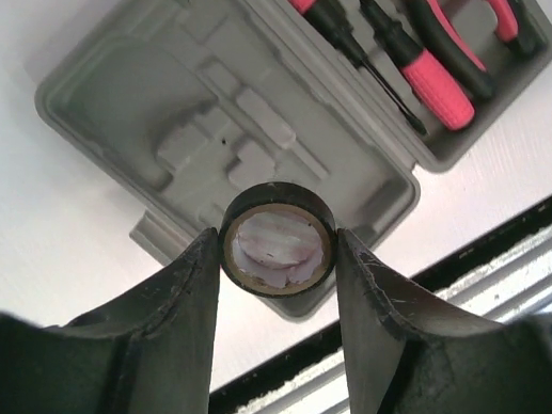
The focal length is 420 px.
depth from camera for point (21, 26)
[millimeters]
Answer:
The estimated depth of point (21, 26) from the camera is 219 millimeters.
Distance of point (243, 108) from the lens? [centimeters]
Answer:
In camera coordinates, point (243, 108) has a depth of 23.7 centimeters.
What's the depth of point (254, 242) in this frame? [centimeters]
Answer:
From where the picture was taken, point (254, 242) is about 14.8 centimeters away.
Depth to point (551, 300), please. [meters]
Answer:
Seen from the camera, point (551, 300) lies at a depth of 0.332 meters.
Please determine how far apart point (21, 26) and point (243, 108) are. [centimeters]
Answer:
Straight-line distance, point (21, 26) to point (243, 108): 12.6 centimeters.
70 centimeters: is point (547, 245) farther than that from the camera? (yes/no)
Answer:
no
